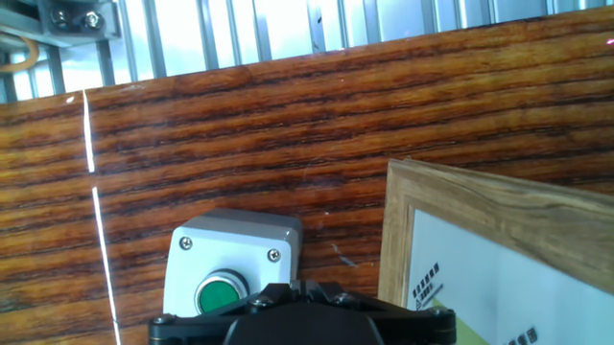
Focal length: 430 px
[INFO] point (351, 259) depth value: 32 centimeters.
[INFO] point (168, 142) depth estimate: 32 centimeters.
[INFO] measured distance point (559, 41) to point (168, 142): 28 centimeters.
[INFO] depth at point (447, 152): 31 centimeters.
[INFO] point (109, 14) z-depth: 31 centimeters.
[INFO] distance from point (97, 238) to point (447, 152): 27 centimeters.
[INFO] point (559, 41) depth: 30 centimeters.
